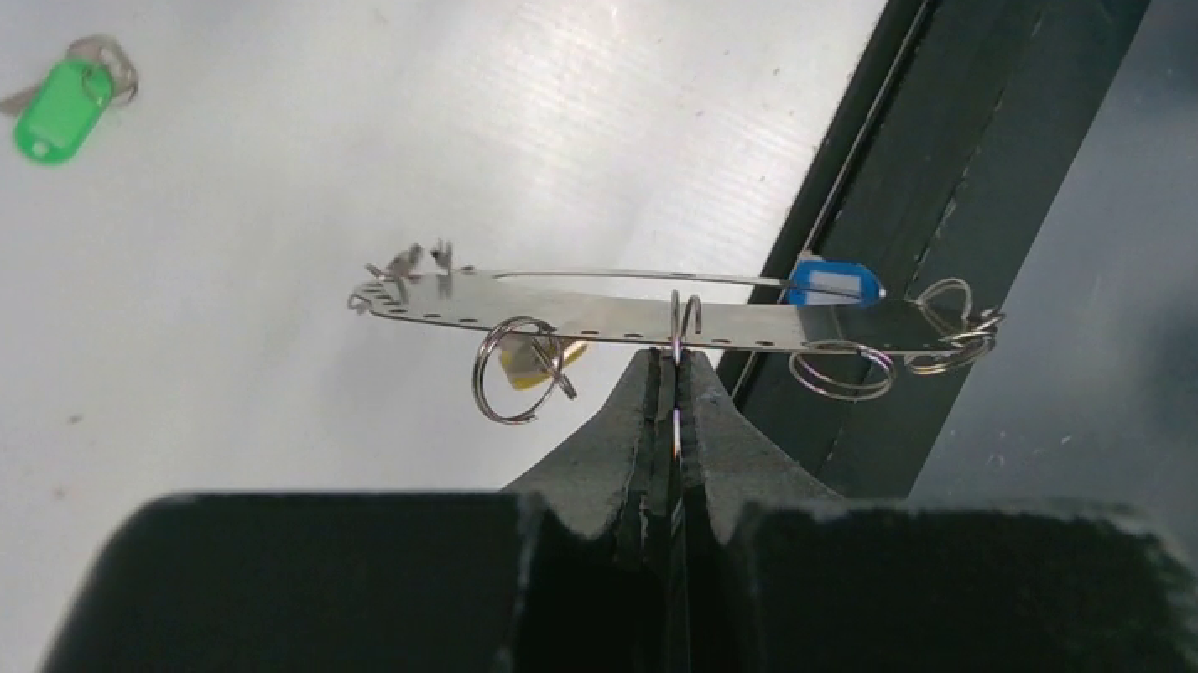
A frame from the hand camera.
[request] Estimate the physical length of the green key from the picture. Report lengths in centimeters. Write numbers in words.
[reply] five centimetres
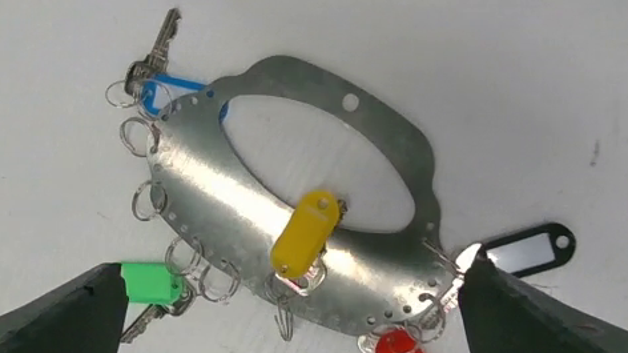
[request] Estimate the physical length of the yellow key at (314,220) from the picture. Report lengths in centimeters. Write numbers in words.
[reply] five centimetres
